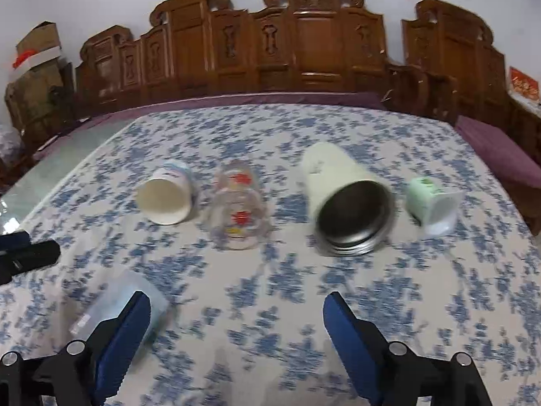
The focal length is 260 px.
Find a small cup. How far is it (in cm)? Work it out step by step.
Position in the image: (167, 195)
Endpoints: (151, 175), (189, 213)
Apparent size = √((189 − 151)² + (213 − 175)²) = 54 px
True size ≈ 6.9 cm
Depth = focal length × true size / apparent size = 260 × 6.9 / 54 = 33.2 cm
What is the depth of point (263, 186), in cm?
36.9
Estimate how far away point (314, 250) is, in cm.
27.0
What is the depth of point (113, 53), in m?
1.316
